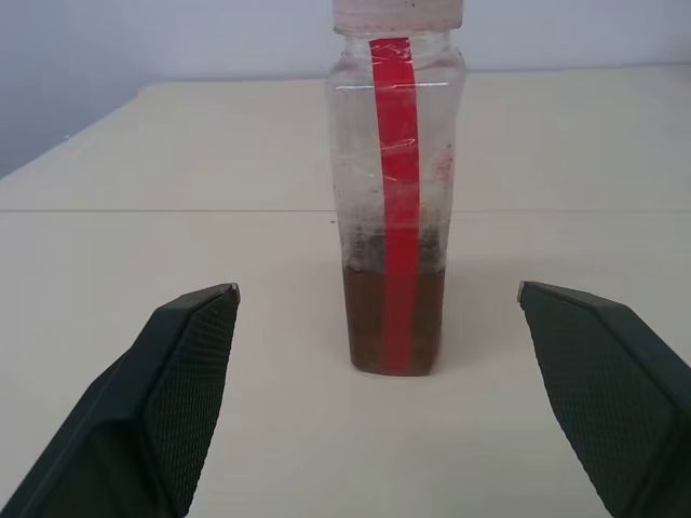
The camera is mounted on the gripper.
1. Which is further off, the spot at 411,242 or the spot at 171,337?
spot at 411,242
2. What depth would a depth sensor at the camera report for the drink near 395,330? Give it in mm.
183
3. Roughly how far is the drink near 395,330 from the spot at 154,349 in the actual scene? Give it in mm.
128
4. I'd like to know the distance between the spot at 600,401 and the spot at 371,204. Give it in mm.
102
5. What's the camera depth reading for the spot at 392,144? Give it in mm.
142
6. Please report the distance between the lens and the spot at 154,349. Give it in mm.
67
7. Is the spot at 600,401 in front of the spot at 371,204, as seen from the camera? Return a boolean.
true
